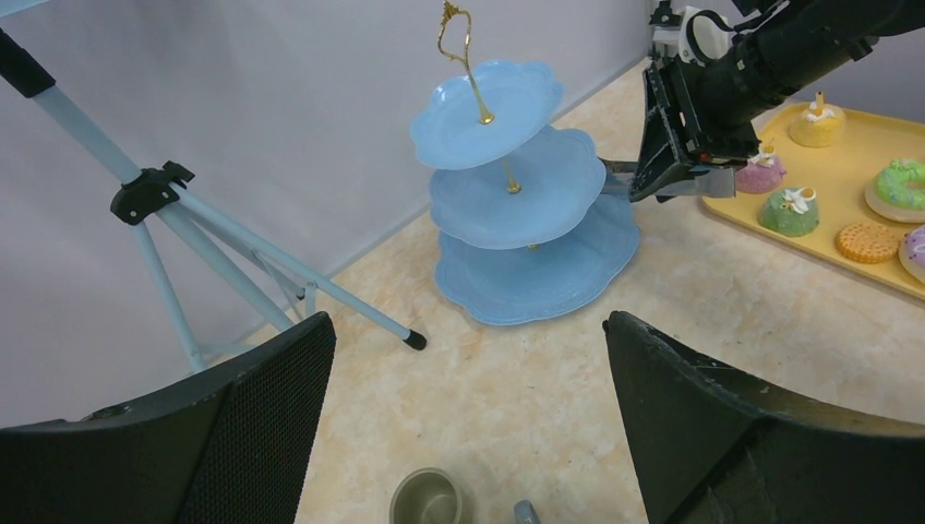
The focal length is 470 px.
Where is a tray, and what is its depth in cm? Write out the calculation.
Position in the image: (515, 286)
Endpoints: (439, 289), (638, 242)
Size in the image = sqrt((638 - 439)^2 + (289 - 242)^2) = 204 px
Actual size ≈ 24.7 cm
Depth = focal length * actual size / size in the image = 470 * 24.7 / 204 = 56.9 cm
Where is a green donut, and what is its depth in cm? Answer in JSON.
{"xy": [903, 175], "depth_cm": 47.1}
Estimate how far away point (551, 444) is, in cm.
45.1
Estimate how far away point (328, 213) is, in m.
0.69
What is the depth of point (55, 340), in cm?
58.5
